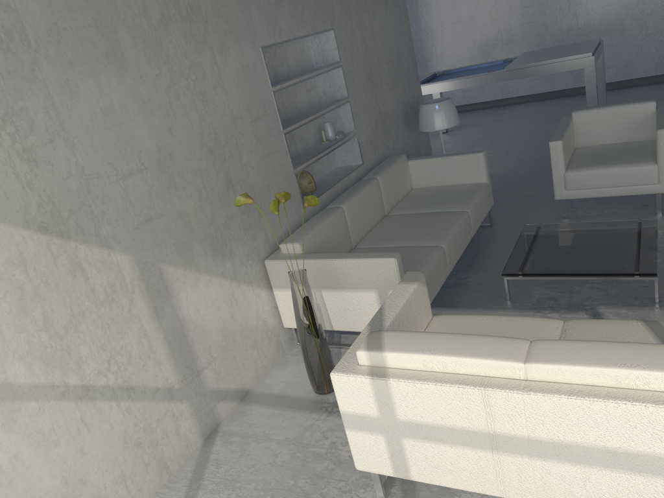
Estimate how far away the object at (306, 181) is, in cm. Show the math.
Endpoints: (304, 170), (304, 195)
Real size ≈ 17.1 cm
Apparent size = 195 − 170 = 25 px
Focal length ≈ 580 px
Distance from the camera = focal length × real size / apparent size = 580 × 17.1 / 25 = 396.7 cm
